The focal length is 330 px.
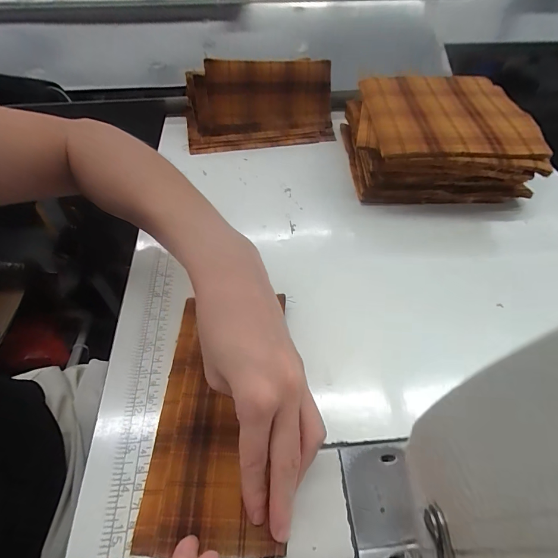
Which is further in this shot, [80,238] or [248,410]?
[80,238]

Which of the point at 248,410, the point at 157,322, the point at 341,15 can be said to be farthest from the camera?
the point at 341,15

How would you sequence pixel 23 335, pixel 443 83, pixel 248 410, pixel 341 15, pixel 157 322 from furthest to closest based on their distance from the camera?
pixel 23 335 > pixel 341 15 > pixel 443 83 > pixel 157 322 > pixel 248 410

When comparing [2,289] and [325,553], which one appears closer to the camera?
[325,553]

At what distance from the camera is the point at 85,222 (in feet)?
3.086

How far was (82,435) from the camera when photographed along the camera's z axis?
0.368m

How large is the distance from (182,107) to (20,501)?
0.565 m

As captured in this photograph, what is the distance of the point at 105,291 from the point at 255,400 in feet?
3.233

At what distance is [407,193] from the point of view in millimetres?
391

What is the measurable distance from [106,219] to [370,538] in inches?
38.14

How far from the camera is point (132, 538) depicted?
0.653 ft

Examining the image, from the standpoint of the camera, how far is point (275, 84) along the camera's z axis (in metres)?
0.481

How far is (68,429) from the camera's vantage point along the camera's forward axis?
0.370m

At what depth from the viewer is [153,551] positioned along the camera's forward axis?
0.638 feet

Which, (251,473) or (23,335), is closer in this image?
(251,473)

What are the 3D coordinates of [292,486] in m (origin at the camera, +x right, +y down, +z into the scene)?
(0.008, 0.119, 0.192)

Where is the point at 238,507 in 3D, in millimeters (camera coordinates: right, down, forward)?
(-25, 142, 208)

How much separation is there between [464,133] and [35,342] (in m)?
1.100

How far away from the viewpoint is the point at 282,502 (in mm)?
190

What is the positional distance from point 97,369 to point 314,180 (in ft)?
1.256

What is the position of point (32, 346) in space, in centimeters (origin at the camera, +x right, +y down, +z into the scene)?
(-68.0, 18.6, 92.2)

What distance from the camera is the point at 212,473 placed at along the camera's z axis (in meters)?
0.219

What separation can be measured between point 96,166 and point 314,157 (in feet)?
0.972
